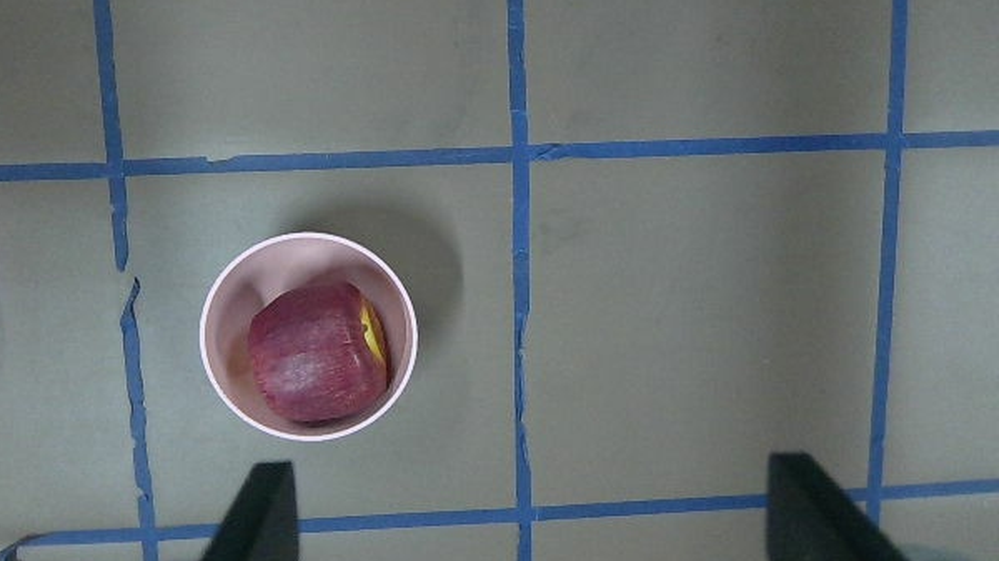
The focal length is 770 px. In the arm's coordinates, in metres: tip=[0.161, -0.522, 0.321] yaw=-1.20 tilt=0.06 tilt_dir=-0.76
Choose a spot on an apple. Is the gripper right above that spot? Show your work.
Apple: at (318, 353)
Spot straight below the gripper: (465, 251)
Offset right in the picture ≈ -0.083 m
Offset up in the picture ≈ -0.045 m
Picture right, in the arm's axes = (cos(yaw), sin(yaw)) = (cos(-1.20), sin(-1.20)) = (0.362, -0.932)
Picture up, in the arm's axes = (-sin(yaw), cos(yaw)) = (0.932, 0.362)
Move = offset right × picture right + offset up × picture up = -0.083 × (0.362, -0.932) + (-0.045) × (0.932, 0.362) = (-0.072, 0.061) m
New position = tip + move = (0.161, -0.522) + (-0.072, 0.061) = (0.089, -0.461) m
Distance to move = √((-0.072)² + 0.061²) = 0.094 m
Lined up (within 0.02 m)? 0.094 ≥ 0.02, so no
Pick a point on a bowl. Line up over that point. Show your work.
Bowl: at (228, 298)
Spot straight below the gripper: (465, 251)
Offset right in the picture ≈ -0.135 m
Offset up in the picture ≈ -0.016 m
Picture right, in the arm's axes = (cos(yaw), sin(yaw)) = (cos(-1.20), sin(-1.20)) = (0.362, -0.932)
Picture up, in the arm's axes = (-sin(yaw), cos(yaw)) = (0.932, 0.362)
Move = offset right × picture right + offset up × picture up = -0.135 × (0.362, -0.932) + (-0.016) × (0.932, 0.362) = (-0.064, 0.120) m
New position = tip + move = (0.161, -0.522) + (-0.064, 0.120) = (0.097, -0.402) m
Distance to move = √((-0.064)² + 0.120²) = 0.136 m
Lined up to begin with (within 0.02 m)? 0.136 ≥ 0.02, so no
